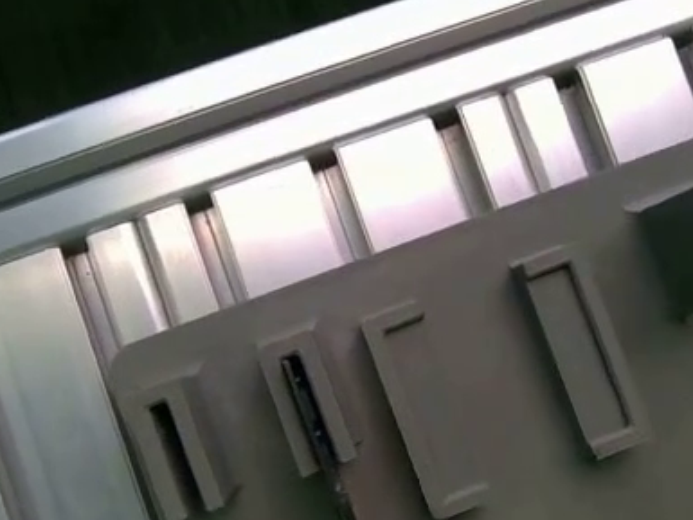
range to pixel (621,367) - 19.5 cm
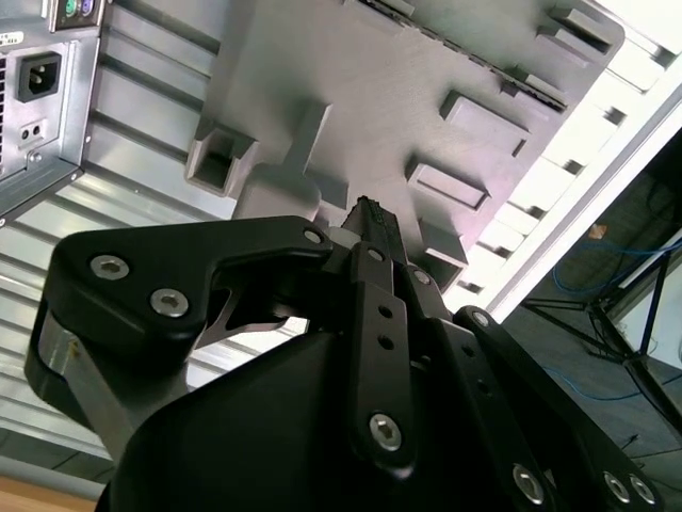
range to pixel (595,78) - 25.8 cm
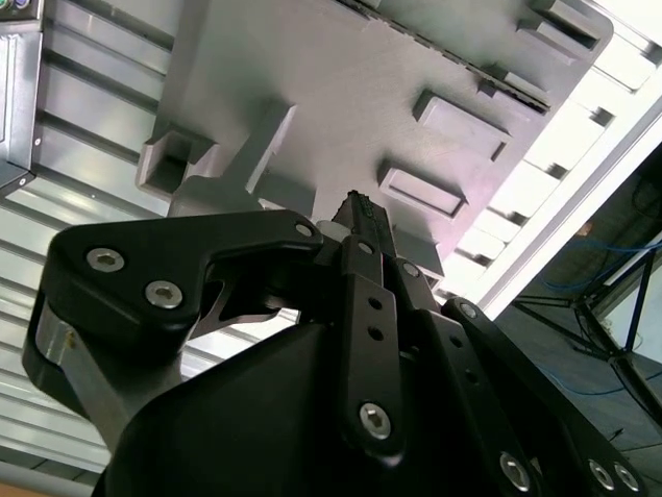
range to pixel (375,166) - 26.5 cm
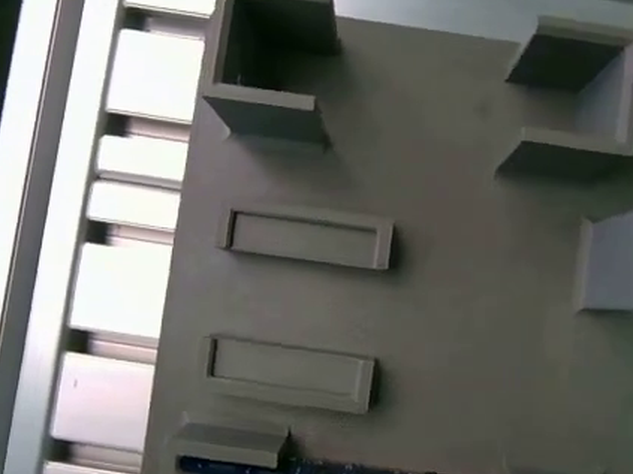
range to pixel (166,11) - 22.9 cm
